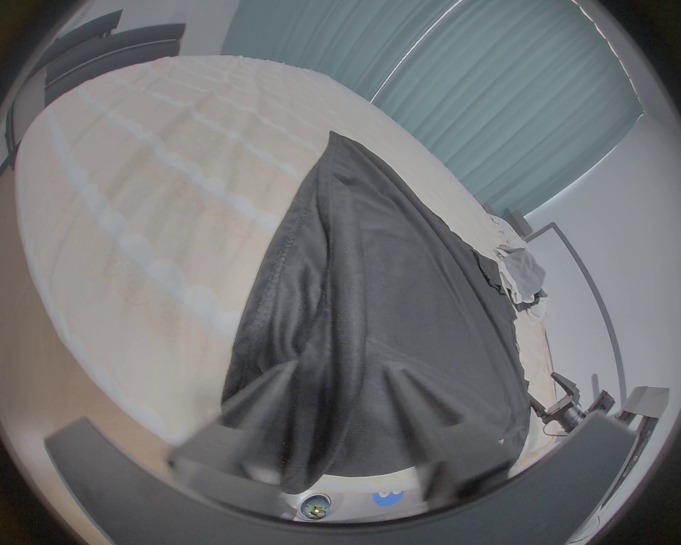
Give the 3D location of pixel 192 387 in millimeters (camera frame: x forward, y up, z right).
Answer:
(69, -58, -75)

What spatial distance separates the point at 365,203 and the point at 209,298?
18.8 centimetres

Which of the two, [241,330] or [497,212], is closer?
[241,330]

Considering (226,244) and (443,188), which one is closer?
(226,244)

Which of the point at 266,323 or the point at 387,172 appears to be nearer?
the point at 266,323

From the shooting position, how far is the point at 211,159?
0.433 ft

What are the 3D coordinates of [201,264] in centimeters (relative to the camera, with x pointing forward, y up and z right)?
(9.8, 0.5, -8.5)

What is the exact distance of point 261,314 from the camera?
0.102m

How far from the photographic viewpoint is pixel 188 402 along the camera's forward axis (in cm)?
6.4

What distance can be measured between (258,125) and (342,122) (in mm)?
245

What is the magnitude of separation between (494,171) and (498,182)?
11.6 cm

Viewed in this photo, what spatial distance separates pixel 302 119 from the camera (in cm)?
26.0

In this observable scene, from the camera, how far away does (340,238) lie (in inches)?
6.16

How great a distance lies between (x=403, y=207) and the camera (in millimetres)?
256

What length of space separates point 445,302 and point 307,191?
7.75 inches

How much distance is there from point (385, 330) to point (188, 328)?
134mm

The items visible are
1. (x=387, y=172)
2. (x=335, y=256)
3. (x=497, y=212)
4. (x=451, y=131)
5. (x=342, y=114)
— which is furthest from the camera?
(x=497, y=212)

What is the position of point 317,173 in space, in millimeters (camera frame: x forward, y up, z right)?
(192, 112, -24)

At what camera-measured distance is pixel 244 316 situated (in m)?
0.097

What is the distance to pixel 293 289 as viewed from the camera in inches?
4.81

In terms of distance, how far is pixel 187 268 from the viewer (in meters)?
0.092

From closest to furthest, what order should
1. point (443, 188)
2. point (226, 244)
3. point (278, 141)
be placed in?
point (226, 244) → point (278, 141) → point (443, 188)
